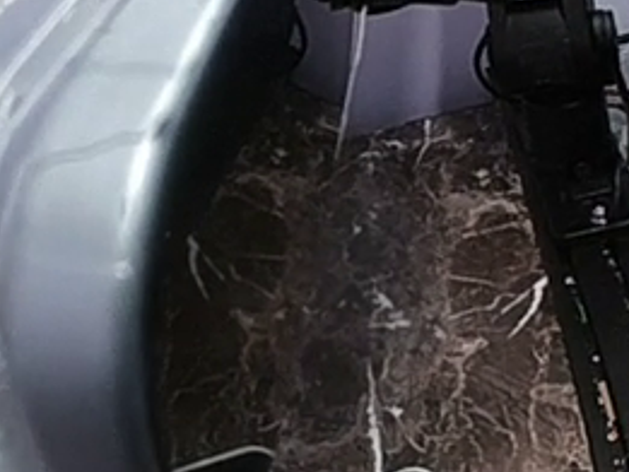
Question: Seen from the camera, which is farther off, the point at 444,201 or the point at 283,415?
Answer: point at 444,201

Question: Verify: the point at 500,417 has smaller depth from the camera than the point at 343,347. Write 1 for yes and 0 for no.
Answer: 1

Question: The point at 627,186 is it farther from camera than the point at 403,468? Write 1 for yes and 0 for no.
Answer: 1

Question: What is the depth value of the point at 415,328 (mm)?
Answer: 517

